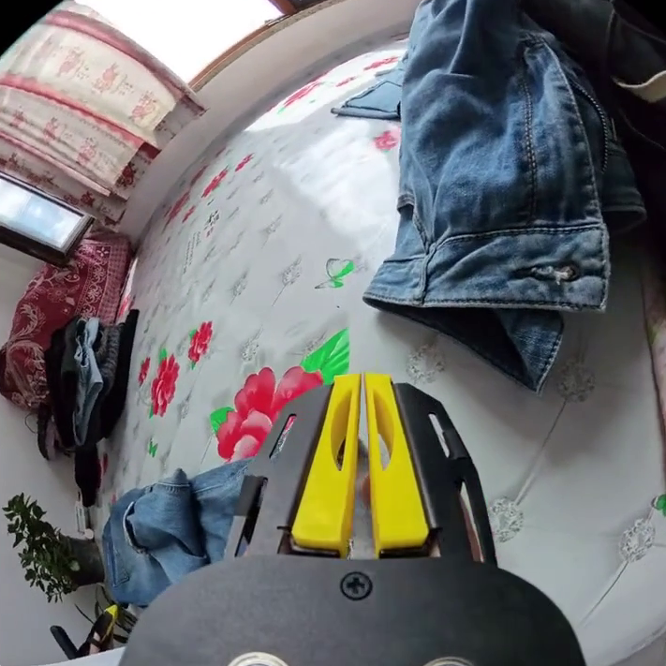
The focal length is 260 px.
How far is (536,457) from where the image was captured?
144 millimetres

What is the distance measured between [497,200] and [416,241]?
10.8 centimetres

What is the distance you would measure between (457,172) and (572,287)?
92 millimetres

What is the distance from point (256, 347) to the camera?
0.370m

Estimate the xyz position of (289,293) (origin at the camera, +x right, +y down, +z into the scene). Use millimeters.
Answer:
(-61, -56, 370)

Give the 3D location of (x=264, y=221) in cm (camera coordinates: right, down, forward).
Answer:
(-13.9, -23.0, 51.3)

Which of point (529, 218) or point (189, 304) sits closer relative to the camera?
point (529, 218)

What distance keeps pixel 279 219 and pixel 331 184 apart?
11.6 cm

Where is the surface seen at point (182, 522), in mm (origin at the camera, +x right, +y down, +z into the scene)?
(-237, 272, 292)

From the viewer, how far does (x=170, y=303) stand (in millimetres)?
684

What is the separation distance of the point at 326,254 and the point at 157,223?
1618 millimetres

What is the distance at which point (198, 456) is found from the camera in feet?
1.208

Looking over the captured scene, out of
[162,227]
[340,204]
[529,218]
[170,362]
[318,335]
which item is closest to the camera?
[529,218]

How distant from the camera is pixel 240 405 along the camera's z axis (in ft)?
1.135

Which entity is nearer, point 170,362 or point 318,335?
point 318,335

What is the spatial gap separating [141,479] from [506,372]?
75.9cm

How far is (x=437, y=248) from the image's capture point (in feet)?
0.549

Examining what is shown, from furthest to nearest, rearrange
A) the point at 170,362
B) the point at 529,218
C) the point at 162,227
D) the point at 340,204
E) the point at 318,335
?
the point at 162,227 > the point at 170,362 > the point at 340,204 > the point at 318,335 > the point at 529,218

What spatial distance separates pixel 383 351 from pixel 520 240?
162 mm

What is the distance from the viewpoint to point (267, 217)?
0.512 m

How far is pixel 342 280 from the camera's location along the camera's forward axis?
32.2cm

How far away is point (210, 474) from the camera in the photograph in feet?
1.059

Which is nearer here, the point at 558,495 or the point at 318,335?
the point at 558,495
